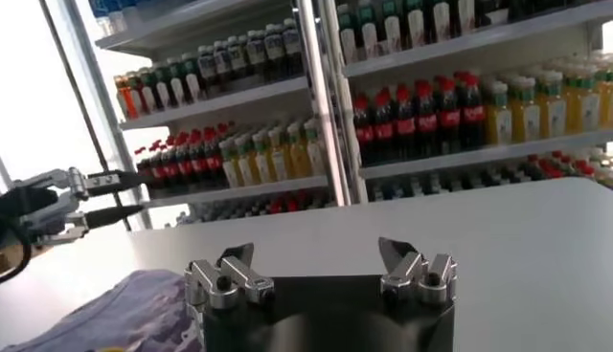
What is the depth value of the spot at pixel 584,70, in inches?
36.0 in.

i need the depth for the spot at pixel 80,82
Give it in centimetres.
Close to 203.4 cm.

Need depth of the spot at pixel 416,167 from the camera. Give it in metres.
Roughly 1.077 m from the viewpoint.

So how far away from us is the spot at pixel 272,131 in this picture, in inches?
Roughly 47.8 in.

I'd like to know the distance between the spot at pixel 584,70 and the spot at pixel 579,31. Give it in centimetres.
About 38.1 cm.

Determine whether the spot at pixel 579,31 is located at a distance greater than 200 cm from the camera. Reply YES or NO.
NO

